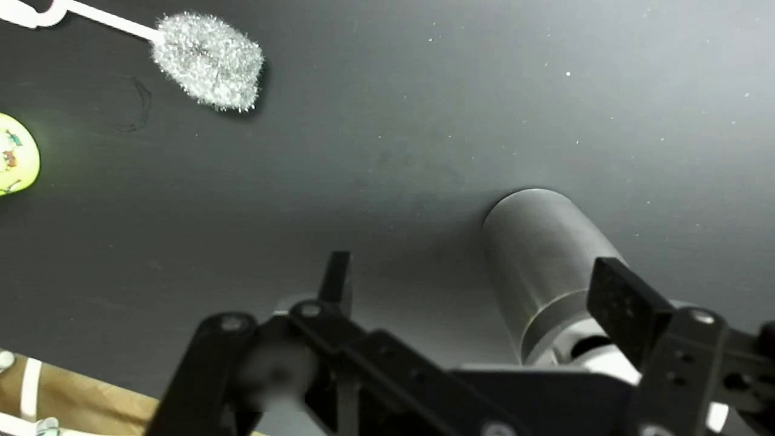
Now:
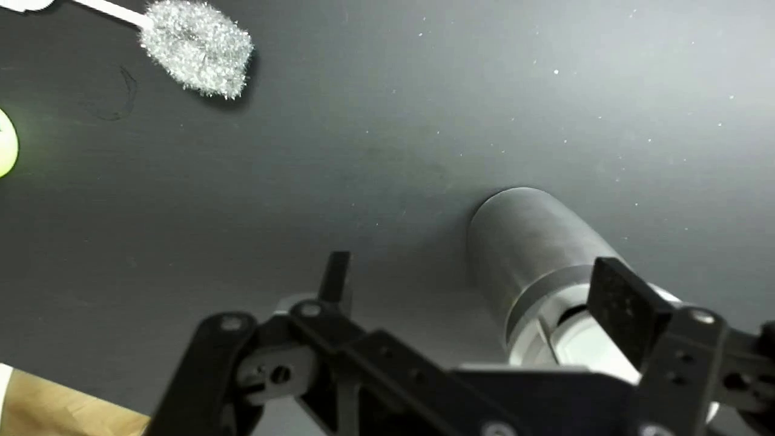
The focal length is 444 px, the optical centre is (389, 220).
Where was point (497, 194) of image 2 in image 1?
[510, 195]
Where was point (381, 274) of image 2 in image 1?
[397, 274]
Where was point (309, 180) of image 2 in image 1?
[324, 185]
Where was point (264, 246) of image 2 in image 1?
[282, 250]
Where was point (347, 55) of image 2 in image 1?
[357, 62]
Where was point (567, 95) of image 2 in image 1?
[579, 97]
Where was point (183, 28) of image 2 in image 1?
[194, 44]
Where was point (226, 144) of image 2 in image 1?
[241, 152]
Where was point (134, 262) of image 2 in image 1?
[158, 267]
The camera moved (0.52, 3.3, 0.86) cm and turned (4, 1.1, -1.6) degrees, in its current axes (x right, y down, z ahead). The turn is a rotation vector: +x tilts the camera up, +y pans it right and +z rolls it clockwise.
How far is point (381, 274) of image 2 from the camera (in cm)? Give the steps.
In image 1: (397, 274)
Lens distortion: small
With the camera's turn undone = (397, 274) rotated by (-4, -1.1, 1.6) degrees = (387, 306)
Parallax in y = 306 - 274 = 32 px
Pixels from centre = 306 - 220 = 86 px
Depth = (focal length · move down - pixels from centre · move ahead) / parallax = (444 · 3.3 - 86 · 0.86) / 32 = (1465.2 - 73.96) / 32 = 1391.24 / 32 = 43.5 cm
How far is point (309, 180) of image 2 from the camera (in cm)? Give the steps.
In image 1: (324, 185)
Lens distortion: small
With the camera's turn undone = (324, 185) rotated by (-4, -1.1, 1.6) degrees = (316, 214)
Parallax in y = 214 - 180 = 34 px
Pixels from centre = 214 - 220 = -6 px
Depth = (focal length · move down - pixels from centre · move ahead) / parallax = (444 · 3.3 - (-6) · 0.86) / 34 = (1465.2 - (-5.16)) / 34 = 1470.36 / 34 = 43.2 cm
